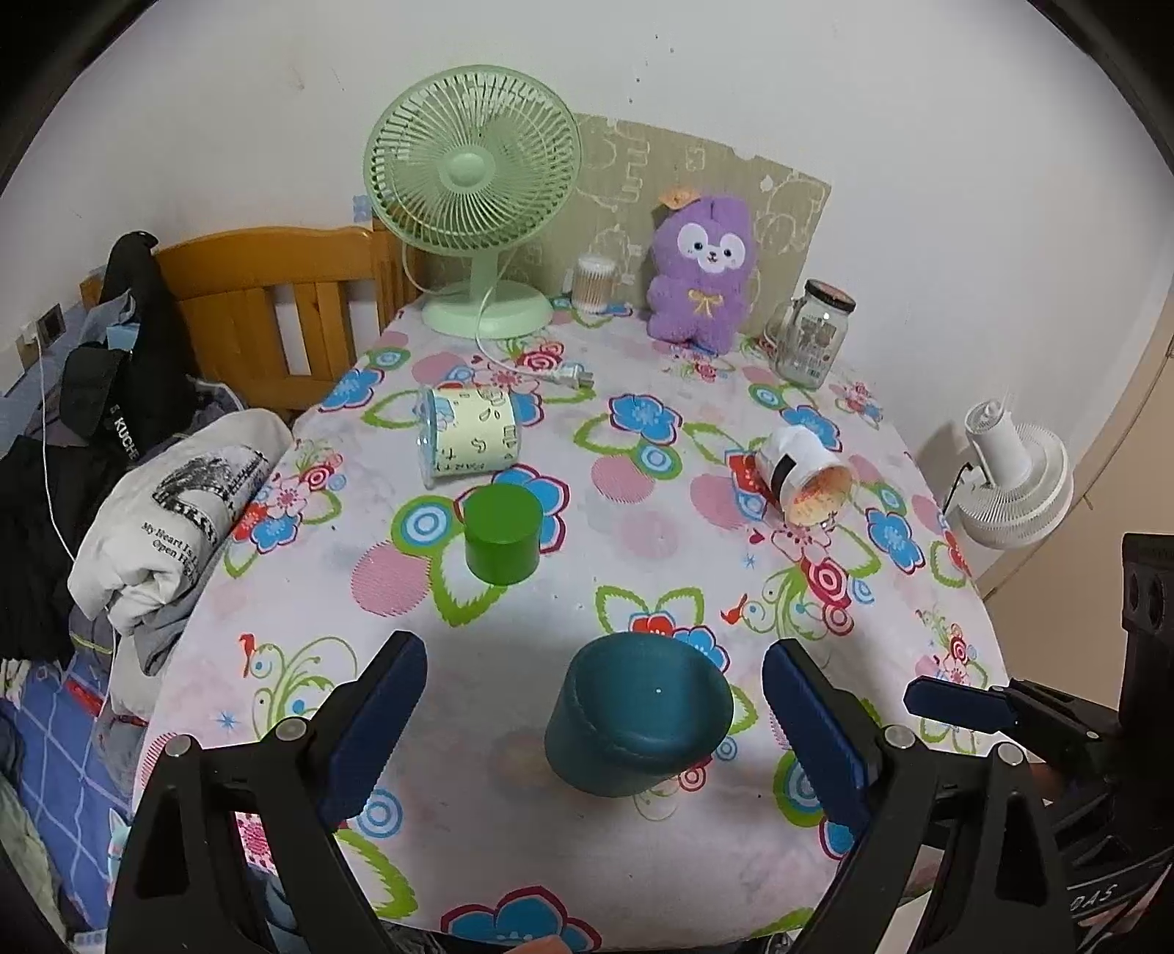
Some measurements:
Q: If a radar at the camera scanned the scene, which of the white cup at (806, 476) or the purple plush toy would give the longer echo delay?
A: The purple plush toy.
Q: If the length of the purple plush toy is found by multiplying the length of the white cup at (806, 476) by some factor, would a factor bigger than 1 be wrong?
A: No.
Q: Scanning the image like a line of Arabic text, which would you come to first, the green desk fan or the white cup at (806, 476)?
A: The white cup.
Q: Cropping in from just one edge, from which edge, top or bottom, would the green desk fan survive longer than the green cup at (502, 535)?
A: Bottom.
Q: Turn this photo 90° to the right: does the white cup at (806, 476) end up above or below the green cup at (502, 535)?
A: Below.
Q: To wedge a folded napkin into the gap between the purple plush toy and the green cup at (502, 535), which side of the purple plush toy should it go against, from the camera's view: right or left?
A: Left.
